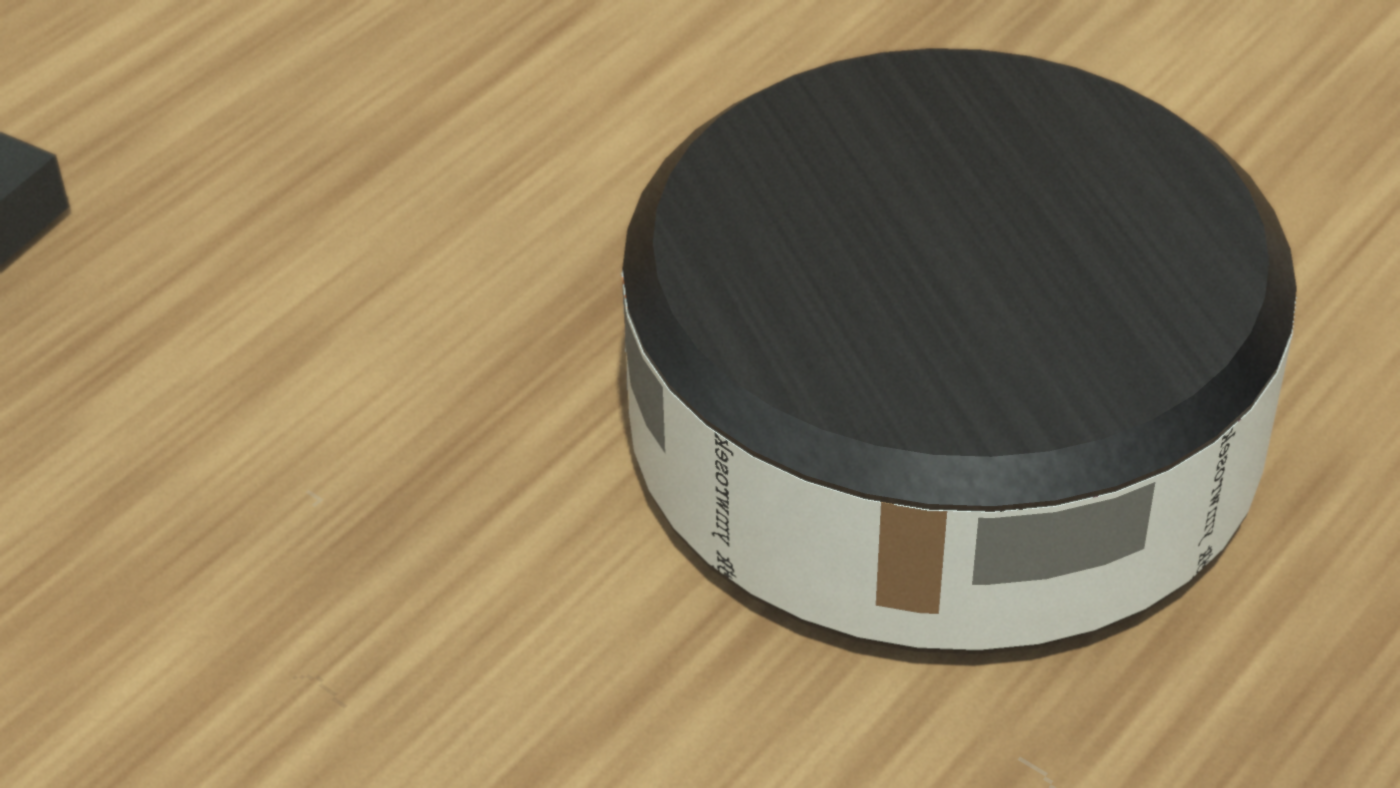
what depth is the can located at (954, 348) at
Roughly is fine. 12 in
Please tell me whether point (1155, 82) or point (722, 621) is farther from the camera. point (1155, 82)
How far is point (1263, 327) from where the picture was taken? Roughly is fine. 12 in
Checking: how far is point (947, 479) from my camera right now? Roughly is fine. 11 in
I want to know how far point (534, 72) is from the camera. Roughly is fine. 15 in
